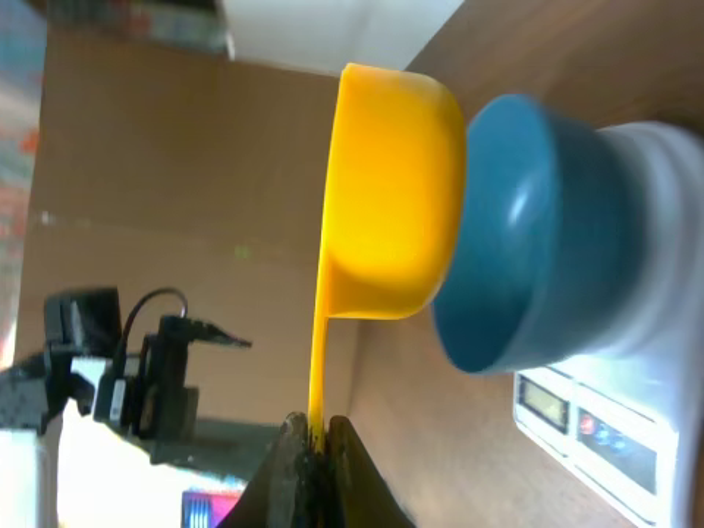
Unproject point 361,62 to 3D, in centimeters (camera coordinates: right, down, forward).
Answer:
(1.8, -41.6, 98.2)

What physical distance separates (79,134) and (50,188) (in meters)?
0.136

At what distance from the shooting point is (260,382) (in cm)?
110.8

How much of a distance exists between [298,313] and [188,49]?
644 millimetres

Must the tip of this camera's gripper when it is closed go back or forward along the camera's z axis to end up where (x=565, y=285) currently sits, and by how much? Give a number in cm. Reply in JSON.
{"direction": "forward", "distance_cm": 12.8}

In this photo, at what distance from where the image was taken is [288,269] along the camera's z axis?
3.582 ft

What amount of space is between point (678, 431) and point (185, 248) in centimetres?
98.4

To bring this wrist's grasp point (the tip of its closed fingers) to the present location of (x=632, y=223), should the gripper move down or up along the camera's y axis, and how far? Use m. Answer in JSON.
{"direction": "up", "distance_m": 0.054}

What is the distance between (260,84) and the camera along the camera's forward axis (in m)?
1.060

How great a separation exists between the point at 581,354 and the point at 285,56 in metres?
0.926

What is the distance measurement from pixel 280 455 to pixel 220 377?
1088mm

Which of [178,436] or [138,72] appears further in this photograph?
[138,72]

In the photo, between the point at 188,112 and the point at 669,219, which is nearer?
the point at 669,219

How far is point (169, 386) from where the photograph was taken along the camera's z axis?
456 mm

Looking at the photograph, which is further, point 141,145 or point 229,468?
point 141,145

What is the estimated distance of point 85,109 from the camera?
100.8 cm

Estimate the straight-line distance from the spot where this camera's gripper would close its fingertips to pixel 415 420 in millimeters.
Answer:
601

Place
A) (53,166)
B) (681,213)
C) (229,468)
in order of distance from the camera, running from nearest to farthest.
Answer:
(681,213)
(229,468)
(53,166)

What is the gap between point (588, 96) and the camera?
0.376 metres

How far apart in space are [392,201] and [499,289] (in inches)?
10.82

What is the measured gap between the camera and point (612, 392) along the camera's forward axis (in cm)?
28.2

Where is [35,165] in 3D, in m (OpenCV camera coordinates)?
(-0.693, -0.217, 0.996)

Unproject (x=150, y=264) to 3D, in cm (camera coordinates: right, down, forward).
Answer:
(-45.6, 0.2, 104.8)

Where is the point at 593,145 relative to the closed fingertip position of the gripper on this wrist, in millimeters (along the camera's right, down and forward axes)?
(124, -93, 145)

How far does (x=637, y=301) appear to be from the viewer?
24.7 cm

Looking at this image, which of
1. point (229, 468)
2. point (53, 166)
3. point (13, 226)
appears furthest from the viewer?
point (13, 226)

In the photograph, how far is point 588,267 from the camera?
0.739 feet
